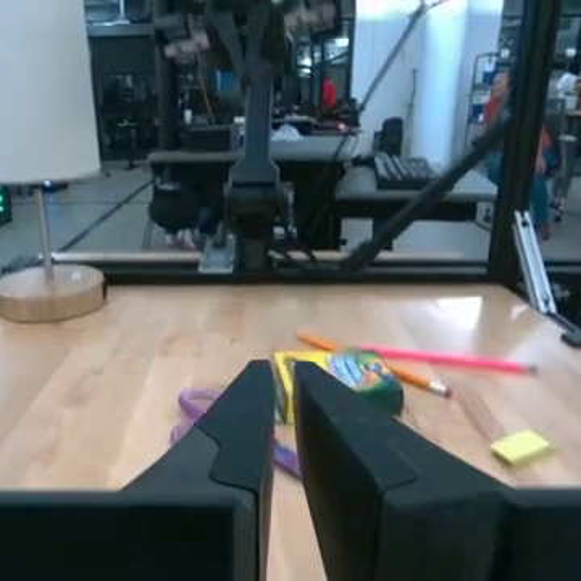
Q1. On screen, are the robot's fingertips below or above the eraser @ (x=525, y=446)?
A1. The robot's fingertips appear above the eraser @ (x=525, y=446) in the shot.

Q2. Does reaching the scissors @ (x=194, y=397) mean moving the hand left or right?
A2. Pretty sure it's left.

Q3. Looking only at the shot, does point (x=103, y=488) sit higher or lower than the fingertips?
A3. In the shot, point (x=103, y=488) appears lower than the fingertips.

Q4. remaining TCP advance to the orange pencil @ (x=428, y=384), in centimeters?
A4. Still 32.9cm.

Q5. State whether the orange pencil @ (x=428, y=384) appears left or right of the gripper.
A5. Should be right.

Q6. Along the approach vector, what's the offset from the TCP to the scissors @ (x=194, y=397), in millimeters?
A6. 306mm ahead.

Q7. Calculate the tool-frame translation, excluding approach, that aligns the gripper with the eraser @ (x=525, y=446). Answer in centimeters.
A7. Move 20.4cm right and 18.3cm down.

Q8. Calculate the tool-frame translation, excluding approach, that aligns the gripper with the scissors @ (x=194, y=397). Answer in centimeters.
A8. Shift 4.8cm left and 18.7cm down.

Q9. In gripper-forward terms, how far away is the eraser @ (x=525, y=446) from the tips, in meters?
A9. Estimated 0.230m.

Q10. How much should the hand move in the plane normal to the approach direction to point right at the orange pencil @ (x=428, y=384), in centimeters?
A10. You'd move 16.6cm right and 18.7cm down.

